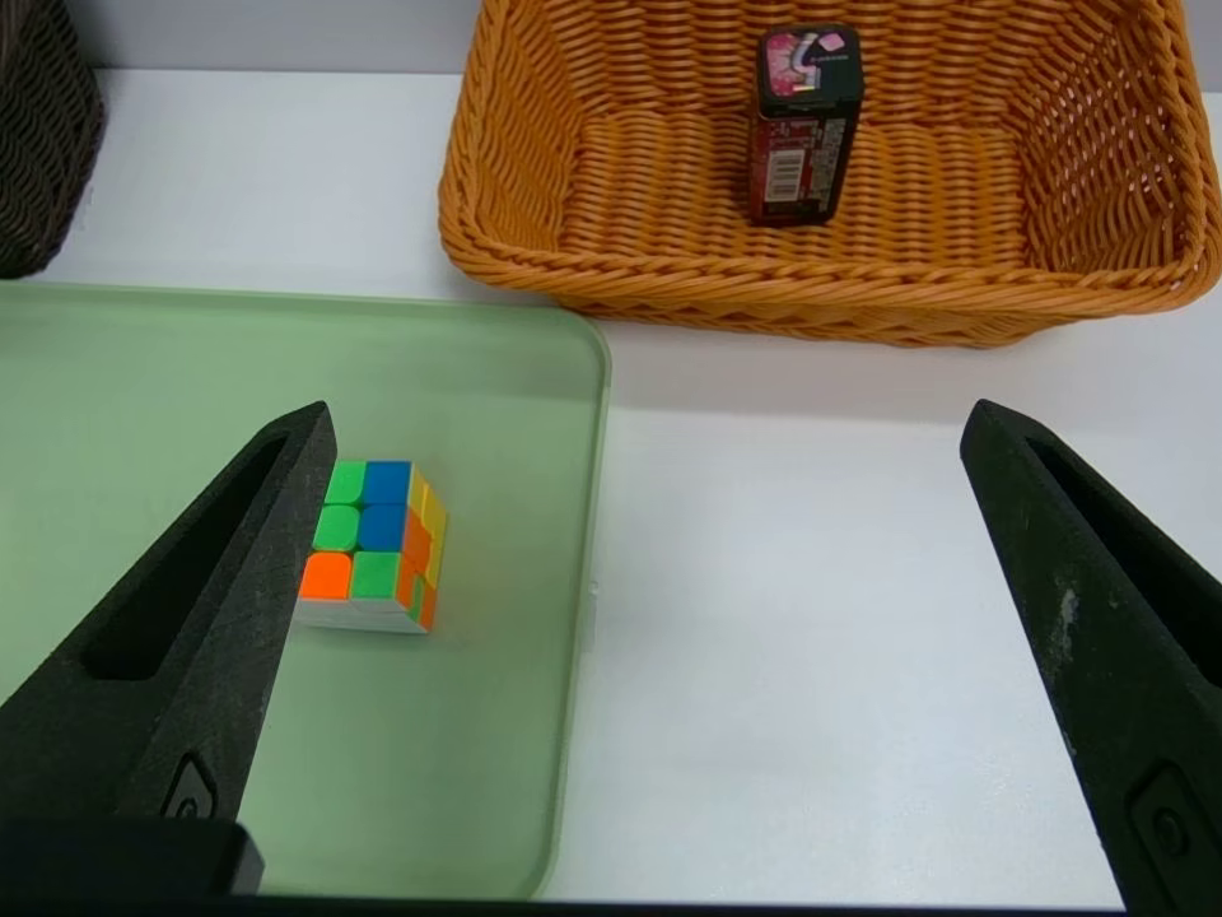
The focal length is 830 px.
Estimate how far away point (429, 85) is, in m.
0.48
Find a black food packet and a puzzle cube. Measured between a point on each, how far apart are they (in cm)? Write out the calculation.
Black food packet: at (805, 126), depth ≈ 34.2 cm
Puzzle cube: at (376, 541), depth ≈ 31.0 cm
Difference in the image plane ≈ 24.0 cm
Depth difference = 34.2 − 31.0 = 3.2 cm
Straight-line distance = √(difference in the image plane² + depth difference²) = √(24.0² + 3.2²) = 24.2 cm
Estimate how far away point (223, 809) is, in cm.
8.1
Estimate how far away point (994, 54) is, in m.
0.40
